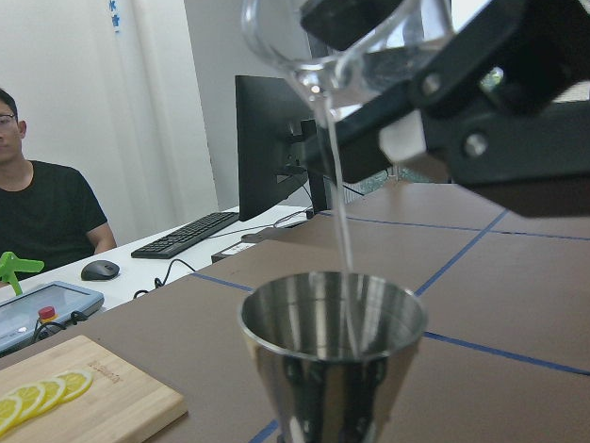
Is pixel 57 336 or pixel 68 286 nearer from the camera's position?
pixel 57 336

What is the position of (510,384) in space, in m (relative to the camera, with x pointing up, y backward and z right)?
(-0.154, -0.412, 0.203)

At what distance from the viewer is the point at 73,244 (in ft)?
5.18

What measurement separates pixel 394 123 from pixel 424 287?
1.739ft

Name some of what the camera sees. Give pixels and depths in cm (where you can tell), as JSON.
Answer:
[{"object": "cup", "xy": [340, 42], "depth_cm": 18.9}, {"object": "steel jigger", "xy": [331, 353]}]

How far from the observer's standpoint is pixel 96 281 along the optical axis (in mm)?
1128

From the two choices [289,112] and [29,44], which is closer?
[289,112]

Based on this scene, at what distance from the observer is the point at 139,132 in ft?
8.30

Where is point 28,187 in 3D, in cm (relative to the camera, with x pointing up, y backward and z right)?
(11.8, -150.2, -91.6)

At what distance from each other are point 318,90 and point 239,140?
31.51 inches

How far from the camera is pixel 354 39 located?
188 millimetres

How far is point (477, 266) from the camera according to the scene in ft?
2.25

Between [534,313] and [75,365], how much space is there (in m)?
0.55

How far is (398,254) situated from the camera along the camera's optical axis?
78.0 cm

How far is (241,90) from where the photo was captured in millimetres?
916

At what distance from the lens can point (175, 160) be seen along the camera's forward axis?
2560 millimetres
